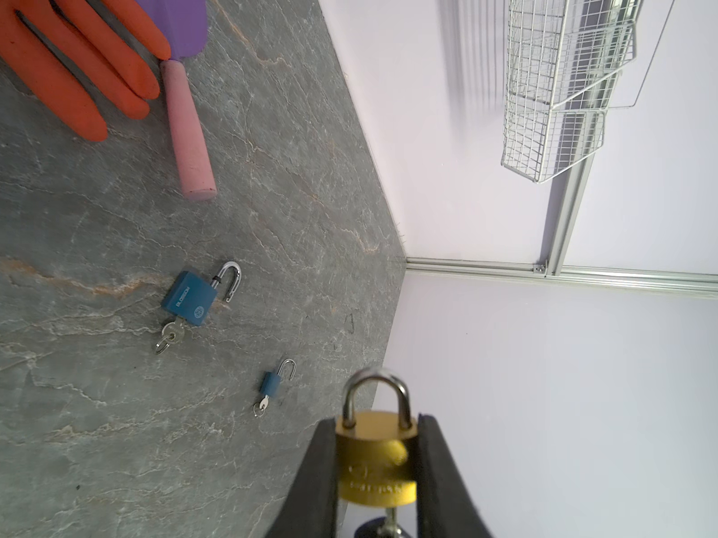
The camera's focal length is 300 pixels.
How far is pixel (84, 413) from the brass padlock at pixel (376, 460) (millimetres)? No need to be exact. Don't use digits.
Two hundred fifty-three millimetres
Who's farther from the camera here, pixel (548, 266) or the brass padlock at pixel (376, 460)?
Pixel (548, 266)
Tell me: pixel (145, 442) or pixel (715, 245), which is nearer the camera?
Pixel (145, 442)
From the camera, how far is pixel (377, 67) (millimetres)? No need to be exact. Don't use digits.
Five hundred twenty-one millimetres
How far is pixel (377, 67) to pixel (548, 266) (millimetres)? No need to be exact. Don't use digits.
Five hundred ninety-four millimetres
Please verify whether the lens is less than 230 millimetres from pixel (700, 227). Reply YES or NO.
NO
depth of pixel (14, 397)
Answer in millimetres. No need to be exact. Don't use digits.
One hundred ninety-two millimetres
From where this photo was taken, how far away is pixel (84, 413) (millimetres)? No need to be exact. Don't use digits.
Two hundred twenty-three millimetres
